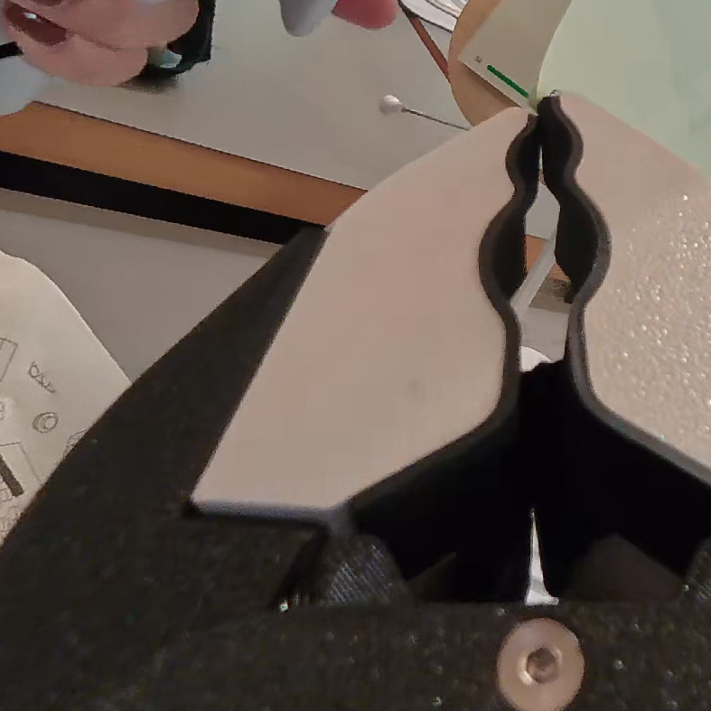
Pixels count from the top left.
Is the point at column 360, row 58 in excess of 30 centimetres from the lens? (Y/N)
Y.
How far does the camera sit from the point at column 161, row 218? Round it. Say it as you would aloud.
Forty-four centimetres.
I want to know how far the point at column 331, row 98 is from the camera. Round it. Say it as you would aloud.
Fifty-four centimetres.
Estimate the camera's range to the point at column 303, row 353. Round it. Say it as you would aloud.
Eight centimetres.
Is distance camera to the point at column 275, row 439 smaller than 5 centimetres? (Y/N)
N.
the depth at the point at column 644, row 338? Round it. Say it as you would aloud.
Eight centimetres.
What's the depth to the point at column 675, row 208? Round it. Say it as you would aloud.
Nine centimetres.
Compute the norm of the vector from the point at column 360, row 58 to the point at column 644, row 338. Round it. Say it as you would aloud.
Sixty-two centimetres.
